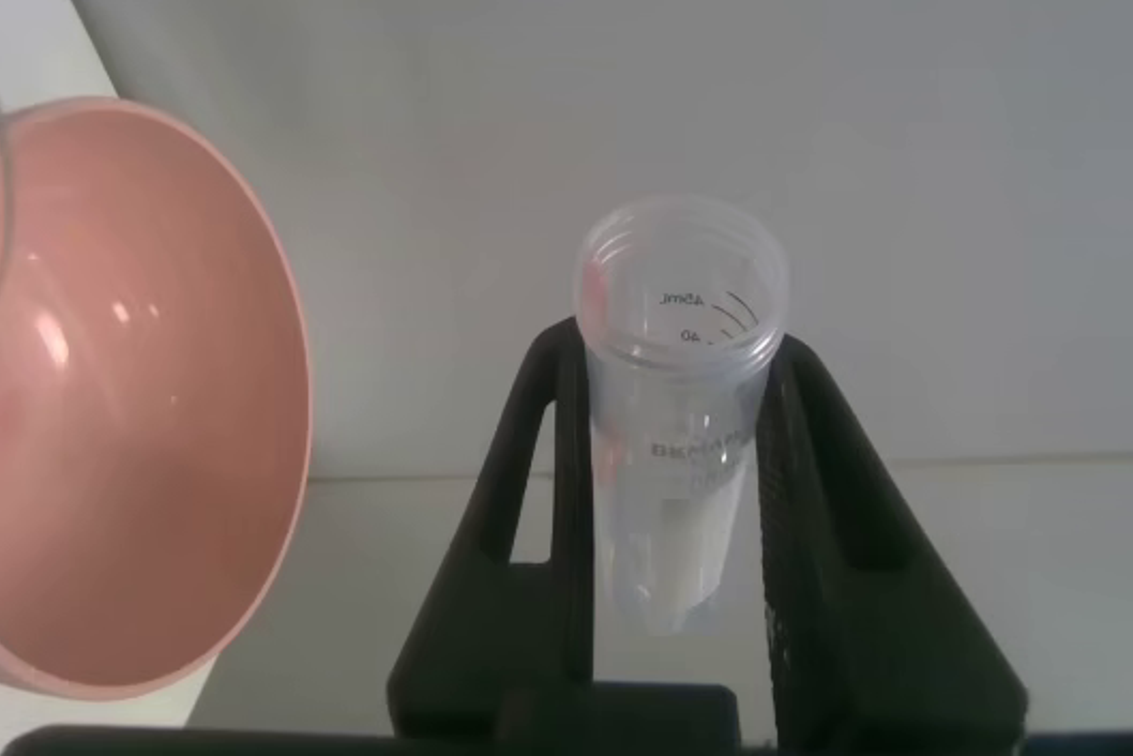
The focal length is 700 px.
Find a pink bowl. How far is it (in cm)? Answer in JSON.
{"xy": [125, 401], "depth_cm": 22.4}
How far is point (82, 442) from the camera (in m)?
0.217
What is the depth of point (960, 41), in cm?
25.0
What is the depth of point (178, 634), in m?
0.191
